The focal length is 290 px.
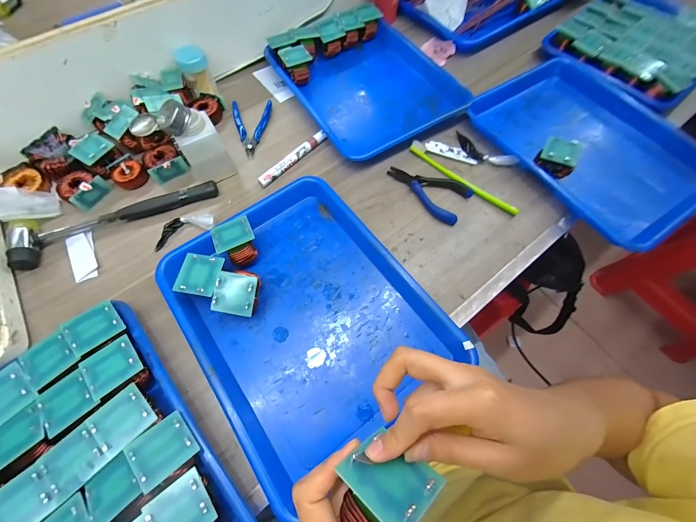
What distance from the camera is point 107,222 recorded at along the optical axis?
40.8 cm

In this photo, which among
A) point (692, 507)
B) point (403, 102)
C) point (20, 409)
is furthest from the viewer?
point (403, 102)

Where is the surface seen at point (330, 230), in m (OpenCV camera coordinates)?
(-0.025, -0.043, 0.410)

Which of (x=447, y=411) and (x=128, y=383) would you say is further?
(x=128, y=383)

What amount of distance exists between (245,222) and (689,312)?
146.9 centimetres

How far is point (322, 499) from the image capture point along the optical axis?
161 millimetres

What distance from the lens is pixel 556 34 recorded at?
592 millimetres

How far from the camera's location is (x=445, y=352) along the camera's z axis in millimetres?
334

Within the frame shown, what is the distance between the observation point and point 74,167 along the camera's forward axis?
43.0cm

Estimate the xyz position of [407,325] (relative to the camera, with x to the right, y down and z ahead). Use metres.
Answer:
(0.072, 0.078, 0.351)

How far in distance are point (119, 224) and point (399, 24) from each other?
2.285 ft

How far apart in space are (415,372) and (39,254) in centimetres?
51.1

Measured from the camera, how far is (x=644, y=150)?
1.689ft

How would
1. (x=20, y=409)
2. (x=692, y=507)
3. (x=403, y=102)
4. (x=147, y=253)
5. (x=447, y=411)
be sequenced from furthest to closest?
1. (x=403, y=102)
2. (x=147, y=253)
3. (x=20, y=409)
4. (x=692, y=507)
5. (x=447, y=411)

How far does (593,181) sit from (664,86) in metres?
0.199

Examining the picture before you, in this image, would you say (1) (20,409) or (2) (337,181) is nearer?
(1) (20,409)

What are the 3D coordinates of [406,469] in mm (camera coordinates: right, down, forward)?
(33, 119, 167)

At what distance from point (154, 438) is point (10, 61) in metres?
0.513

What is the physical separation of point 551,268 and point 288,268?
1.862ft

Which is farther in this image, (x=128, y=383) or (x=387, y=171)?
(x=387, y=171)

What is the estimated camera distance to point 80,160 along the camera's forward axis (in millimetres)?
422

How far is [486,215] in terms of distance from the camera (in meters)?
0.431

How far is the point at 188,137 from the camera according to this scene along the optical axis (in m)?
0.381
